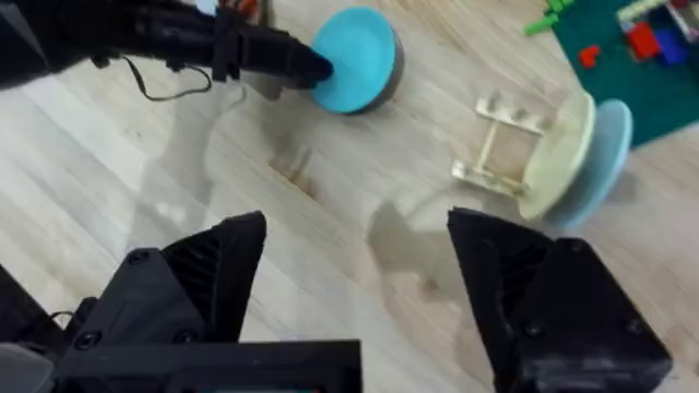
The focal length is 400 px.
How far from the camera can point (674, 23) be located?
35.5 centimetres

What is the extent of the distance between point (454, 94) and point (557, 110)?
10.3 centimetres

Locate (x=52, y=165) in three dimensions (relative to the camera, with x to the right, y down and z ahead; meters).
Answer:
(-0.425, -0.036, 0.563)

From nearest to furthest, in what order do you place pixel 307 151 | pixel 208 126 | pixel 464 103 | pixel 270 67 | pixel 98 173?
pixel 270 67, pixel 464 103, pixel 307 151, pixel 208 126, pixel 98 173

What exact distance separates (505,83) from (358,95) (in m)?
0.15

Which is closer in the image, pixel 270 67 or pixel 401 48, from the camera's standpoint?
pixel 270 67

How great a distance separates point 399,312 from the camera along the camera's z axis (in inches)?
17.14

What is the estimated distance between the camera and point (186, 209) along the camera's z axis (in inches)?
19.95

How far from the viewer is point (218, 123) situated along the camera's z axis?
0.50m

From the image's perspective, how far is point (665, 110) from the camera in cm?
37.5

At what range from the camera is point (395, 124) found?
0.44m

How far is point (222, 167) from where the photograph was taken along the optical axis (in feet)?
1.63

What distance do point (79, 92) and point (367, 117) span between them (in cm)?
41.5

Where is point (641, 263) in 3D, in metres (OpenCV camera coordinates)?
(0.273, 0.069, 0.379)

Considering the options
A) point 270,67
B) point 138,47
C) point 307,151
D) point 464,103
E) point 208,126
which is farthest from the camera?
point 208,126

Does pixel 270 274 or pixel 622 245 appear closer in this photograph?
pixel 622 245

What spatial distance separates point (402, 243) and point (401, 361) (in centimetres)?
12.8

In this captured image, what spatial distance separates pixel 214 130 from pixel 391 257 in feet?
0.88

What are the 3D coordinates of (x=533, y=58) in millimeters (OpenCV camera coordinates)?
(184, -136, 409)

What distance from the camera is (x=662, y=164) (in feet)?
1.24

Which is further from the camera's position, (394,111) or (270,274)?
(270,274)

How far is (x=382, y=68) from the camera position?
0.42m

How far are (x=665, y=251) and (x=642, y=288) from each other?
4.1cm
